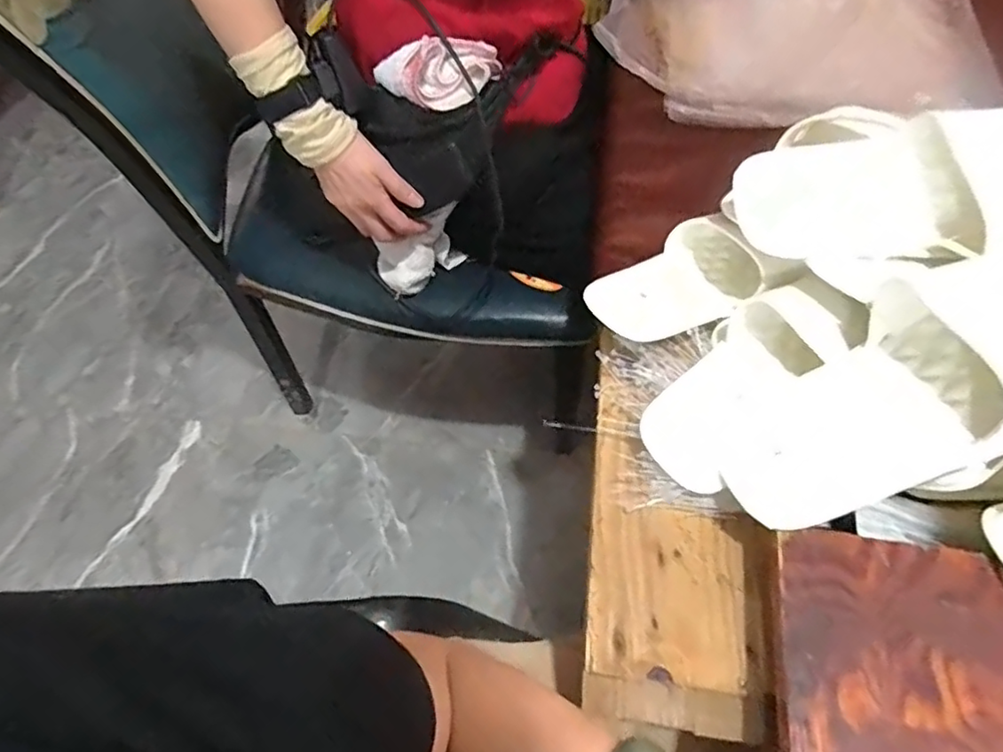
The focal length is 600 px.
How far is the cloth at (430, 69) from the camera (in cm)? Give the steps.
Opposite edges: (374, 67), (497, 78)
Physical size ≈ 12.3 cm
Apparent size = √((497 − 374)² + (78 − 67)²) = 123 px
Distance = focal length × physical size / apparent size = 600 × 12.3 / 123 = 60.0 cm
